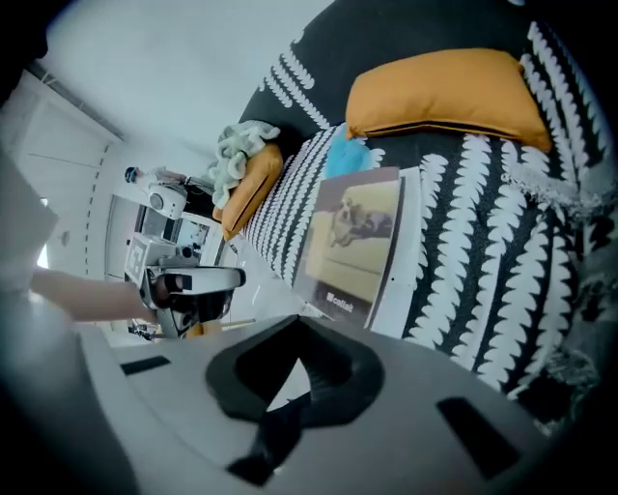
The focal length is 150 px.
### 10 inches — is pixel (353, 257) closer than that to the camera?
Yes.

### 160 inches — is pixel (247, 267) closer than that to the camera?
Yes.

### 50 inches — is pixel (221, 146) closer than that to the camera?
Yes.

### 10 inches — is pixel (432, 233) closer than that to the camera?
Yes.

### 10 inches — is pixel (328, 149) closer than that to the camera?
No.

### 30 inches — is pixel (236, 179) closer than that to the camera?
Yes.

